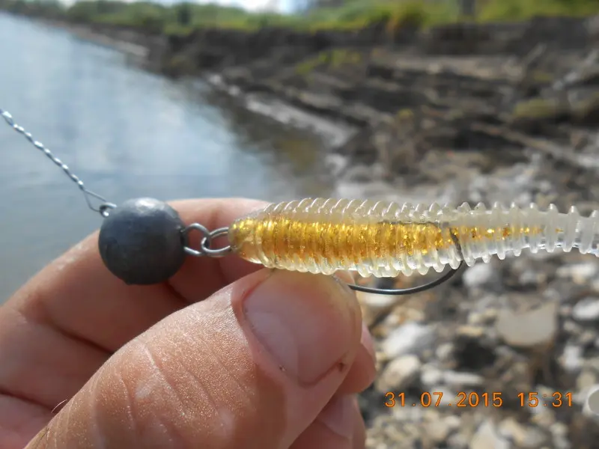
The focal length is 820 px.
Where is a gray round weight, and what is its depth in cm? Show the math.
Location: (142, 242)
Edge pixels: (125, 202), (160, 281)
Size in the image = √((160 − 125)² + (281 − 202)²) = 86 px
Real size ≈ 1.5 cm
Distance from the camera = focal length × real size ÷ size in the image = 820 × 1.5 ÷ 86 = 14.3 cm
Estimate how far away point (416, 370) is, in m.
0.197
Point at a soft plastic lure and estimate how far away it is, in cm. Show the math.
Location: (401, 234)
Edge pixels: (230, 237), (596, 231)
Size in the image = √((596 − 230)² + (237 − 231)²) = 366 px
Real size ≈ 5.6 cm
Distance from the camera = focal length × real size ÷ size in the image = 820 × 5.6 ÷ 366 = 12.5 cm
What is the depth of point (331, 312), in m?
0.129
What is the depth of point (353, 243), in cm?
12.7
